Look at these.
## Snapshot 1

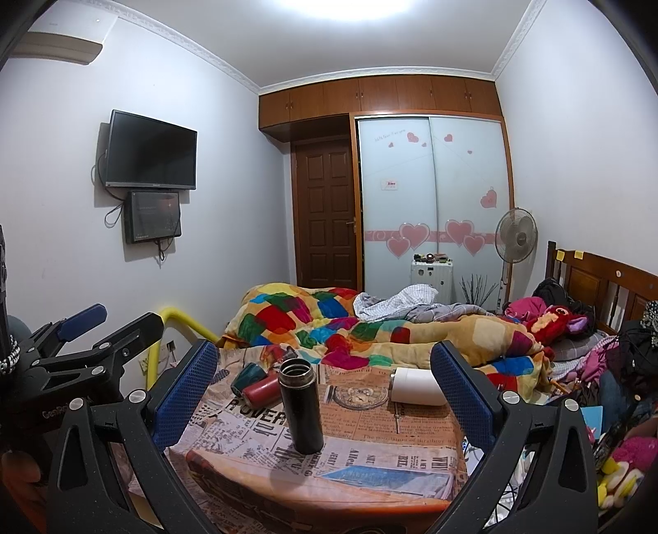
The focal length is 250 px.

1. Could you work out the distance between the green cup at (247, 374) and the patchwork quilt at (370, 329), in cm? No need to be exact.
62cm
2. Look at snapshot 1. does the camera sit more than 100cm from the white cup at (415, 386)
no
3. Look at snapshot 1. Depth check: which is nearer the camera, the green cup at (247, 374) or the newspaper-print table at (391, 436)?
the newspaper-print table
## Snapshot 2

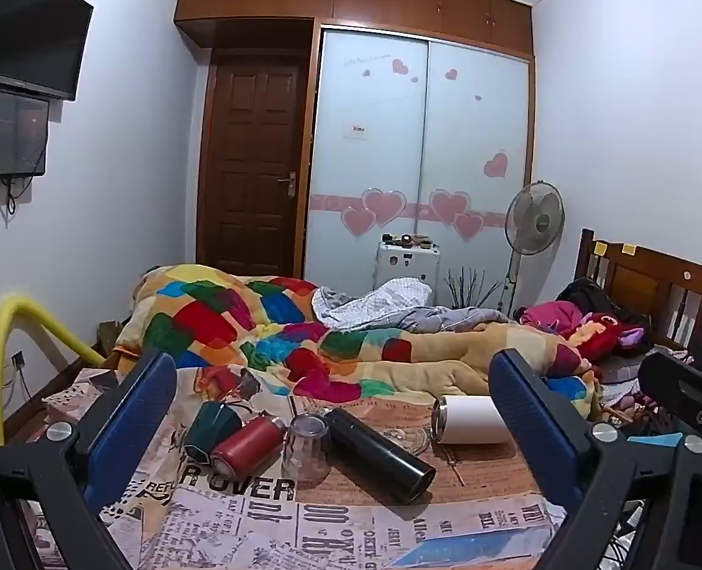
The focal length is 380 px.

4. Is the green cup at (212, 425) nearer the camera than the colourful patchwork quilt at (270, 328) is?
yes
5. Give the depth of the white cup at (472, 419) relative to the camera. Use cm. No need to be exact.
55cm
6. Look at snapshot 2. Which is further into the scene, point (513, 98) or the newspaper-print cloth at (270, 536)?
point (513, 98)
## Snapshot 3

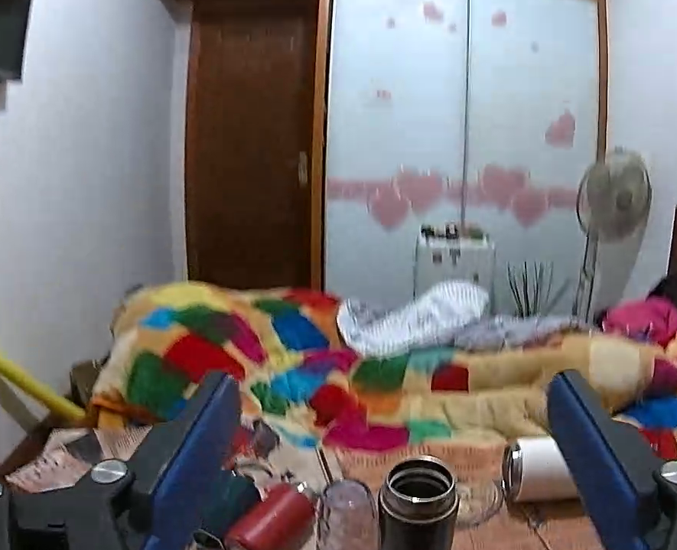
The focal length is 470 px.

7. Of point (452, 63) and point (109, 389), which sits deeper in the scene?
point (452, 63)
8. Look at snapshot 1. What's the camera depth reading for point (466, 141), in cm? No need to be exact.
190cm
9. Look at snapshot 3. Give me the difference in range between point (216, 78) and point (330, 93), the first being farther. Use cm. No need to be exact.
56cm
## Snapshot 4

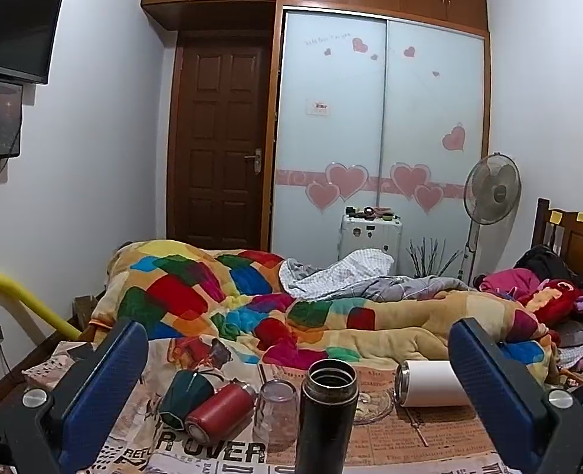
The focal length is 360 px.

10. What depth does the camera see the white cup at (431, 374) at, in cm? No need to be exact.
54cm
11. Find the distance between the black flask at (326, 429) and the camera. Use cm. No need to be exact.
35cm
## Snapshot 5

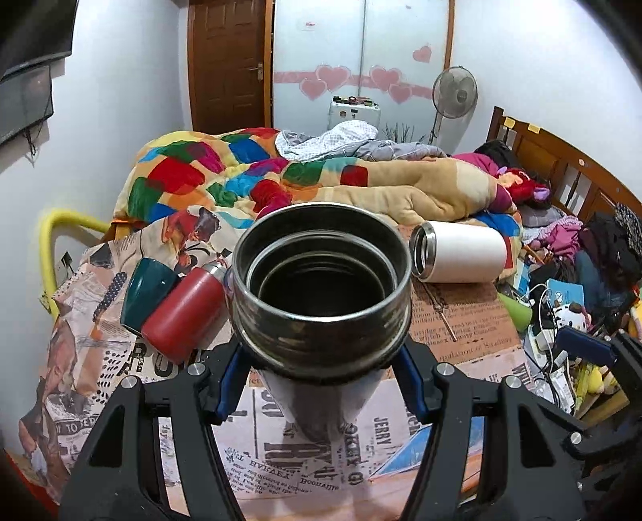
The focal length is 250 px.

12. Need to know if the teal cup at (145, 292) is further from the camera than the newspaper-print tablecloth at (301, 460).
yes
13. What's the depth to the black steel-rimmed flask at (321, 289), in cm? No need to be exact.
12cm
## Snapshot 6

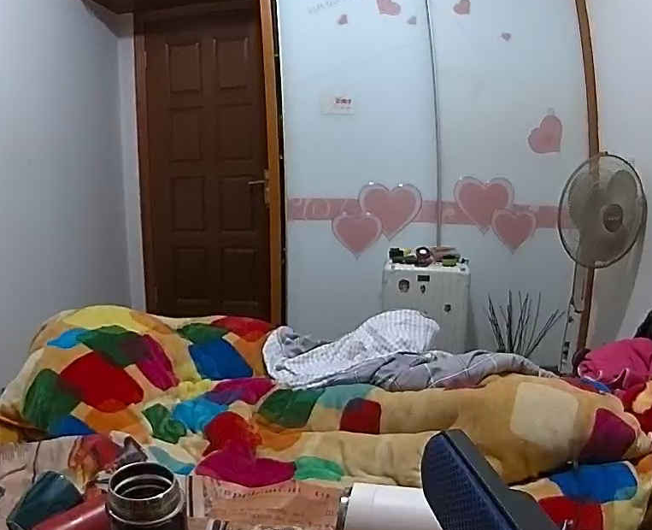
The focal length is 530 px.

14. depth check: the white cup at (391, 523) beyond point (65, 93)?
no
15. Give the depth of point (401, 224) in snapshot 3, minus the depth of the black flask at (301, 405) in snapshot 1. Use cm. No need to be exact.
203cm
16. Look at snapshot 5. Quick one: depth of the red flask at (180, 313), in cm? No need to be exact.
23cm
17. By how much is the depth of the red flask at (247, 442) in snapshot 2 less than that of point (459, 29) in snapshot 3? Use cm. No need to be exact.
165cm
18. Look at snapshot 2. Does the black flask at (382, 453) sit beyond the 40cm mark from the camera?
yes
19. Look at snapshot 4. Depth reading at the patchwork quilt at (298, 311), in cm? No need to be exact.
110cm
